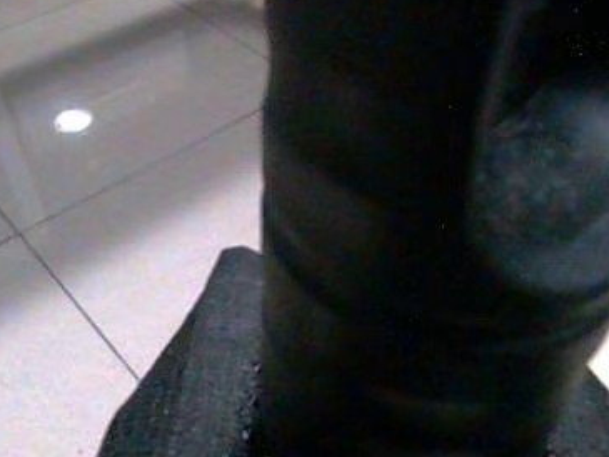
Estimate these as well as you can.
Q: For this photo, is the point at (42, 379) or the point at (259, 404) closer to the camera?
A: The point at (259, 404).
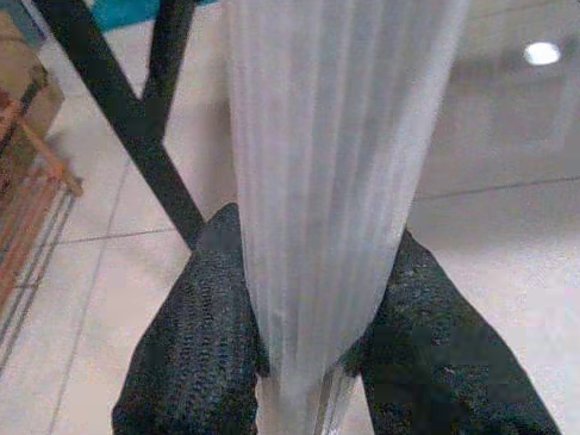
Q: For this photo, is the point at (55, 389) or the point at (423, 324) closer to the camera?
A: The point at (423, 324).
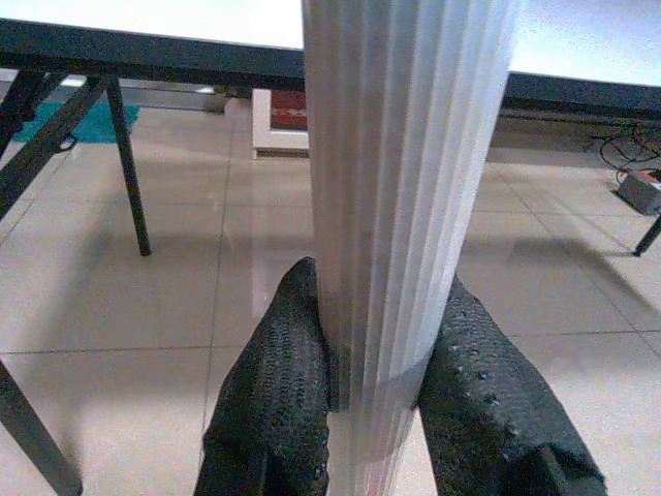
Q: For this photo, is the point at (622, 332) or the point at (281, 309) closer to the camera?
A: The point at (281, 309).
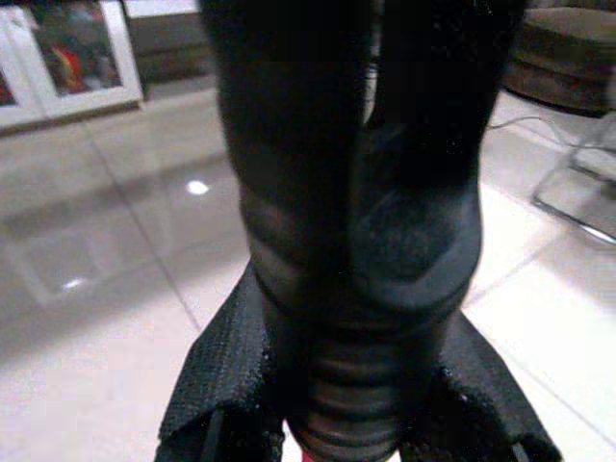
Q: For this photo, is the point at (299, 435) or the point at (124, 424) closer to the camera?
A: The point at (299, 435).
